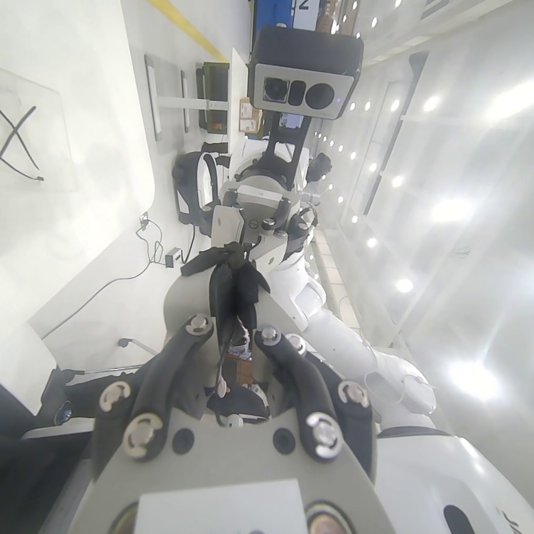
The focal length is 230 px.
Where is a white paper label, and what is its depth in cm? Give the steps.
Pixel: (263, 517)
Opposite edges: (137, 516), (304, 516)
Apparent size = 304 - 137 = 167 px
Physical size: about 3.4 cm
Depth = focal length * physical size / apparent size = 230 * 3.4 / 167 = 4.7 cm
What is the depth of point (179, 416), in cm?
6.7
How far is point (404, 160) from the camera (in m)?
4.62
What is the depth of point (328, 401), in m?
0.07
